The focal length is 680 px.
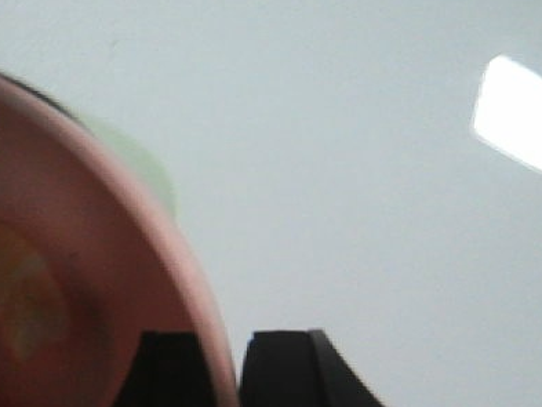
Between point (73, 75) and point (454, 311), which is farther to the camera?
point (454, 311)

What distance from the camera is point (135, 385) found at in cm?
9.9

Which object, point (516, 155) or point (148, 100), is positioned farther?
point (516, 155)

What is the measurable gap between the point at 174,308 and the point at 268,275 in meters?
0.271

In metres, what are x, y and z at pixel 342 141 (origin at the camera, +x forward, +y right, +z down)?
(0.471, 0.049, -0.043)

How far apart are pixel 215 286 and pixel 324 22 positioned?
22.4cm

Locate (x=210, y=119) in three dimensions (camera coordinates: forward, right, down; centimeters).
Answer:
(43.4, -3.9, -5.4)

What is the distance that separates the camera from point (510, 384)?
0.451 meters

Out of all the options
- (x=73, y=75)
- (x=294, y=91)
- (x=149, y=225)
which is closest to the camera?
(x=149, y=225)

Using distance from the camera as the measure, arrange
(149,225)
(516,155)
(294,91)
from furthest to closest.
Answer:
1. (516,155)
2. (294,91)
3. (149,225)

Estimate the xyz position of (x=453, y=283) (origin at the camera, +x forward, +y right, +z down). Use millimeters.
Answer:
(462, 120, 53)

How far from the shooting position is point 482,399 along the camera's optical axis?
0.438 m

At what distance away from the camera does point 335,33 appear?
50.4 centimetres

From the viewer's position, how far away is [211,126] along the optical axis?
0.433 meters

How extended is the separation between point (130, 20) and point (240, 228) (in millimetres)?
154

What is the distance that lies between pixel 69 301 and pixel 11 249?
0.019 metres

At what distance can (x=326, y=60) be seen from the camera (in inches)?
19.38

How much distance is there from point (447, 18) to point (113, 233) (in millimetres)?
471

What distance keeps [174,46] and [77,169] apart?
0.318 m

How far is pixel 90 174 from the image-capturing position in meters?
0.139

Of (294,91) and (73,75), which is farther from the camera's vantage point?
(294,91)

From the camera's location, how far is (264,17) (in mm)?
484

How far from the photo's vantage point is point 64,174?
0.144 m
